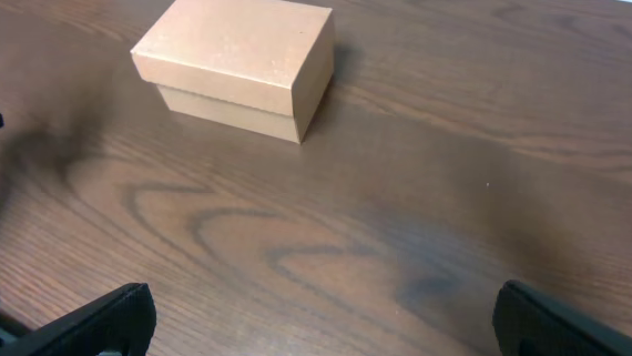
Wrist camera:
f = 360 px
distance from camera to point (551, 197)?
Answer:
Close to 0.39m.
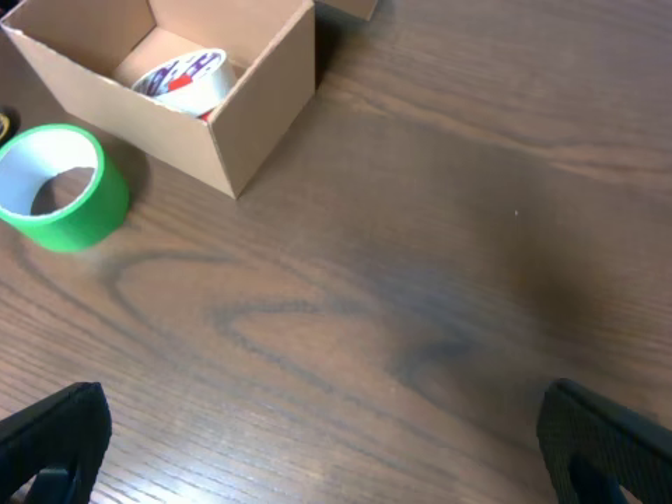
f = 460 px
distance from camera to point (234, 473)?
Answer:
Close to 0.30m.
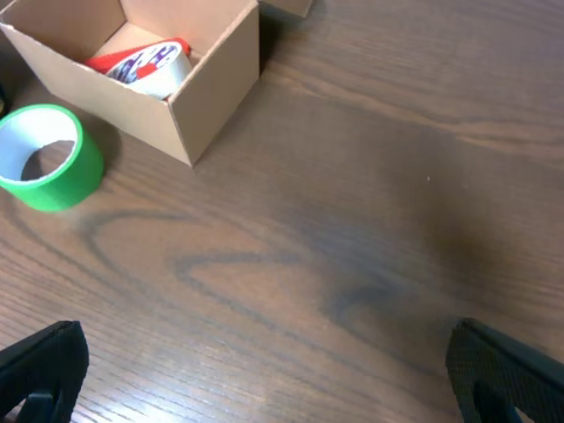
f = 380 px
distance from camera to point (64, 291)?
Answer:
Close to 0.32m.
